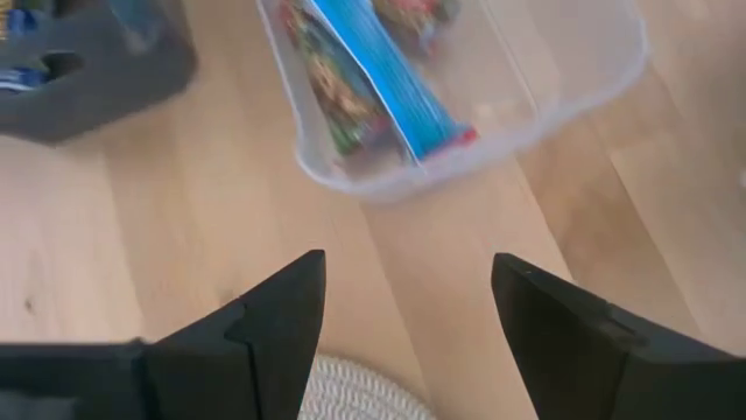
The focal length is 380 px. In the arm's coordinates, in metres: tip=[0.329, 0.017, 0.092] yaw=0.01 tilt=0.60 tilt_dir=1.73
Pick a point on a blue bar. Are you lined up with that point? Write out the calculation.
Blue bar: at (391, 75)
Spot straight below the gripper: (410, 286)
Gap right in the image ≈ -0.007 m
Gap up in the image ≈ 0.109 m
Image right, in the arm's axes = (cos(yaw), sin(yaw)) = (cos(0.01), sin(0.01)) = (1.000, 0.010)
Image up, in the arm's axes = (-sin(yaw), cos(yaw)) = (-0.010, 1.000)
Move = gap right × image right + gap up × image up = -0.007 × (1.000, 0.010) + 0.109 × (-0.010, 1.000) = (-0.008, 0.109) m
Goal = tip + move = (0.329, 0.017) + (-0.008, 0.109) = (0.321, 0.126) m
Distance to move = √((-0.008)² + 0.109²) = 0.109 m
Lined up (within 0.02 m)? 0.109 ≥ 0.02, so no
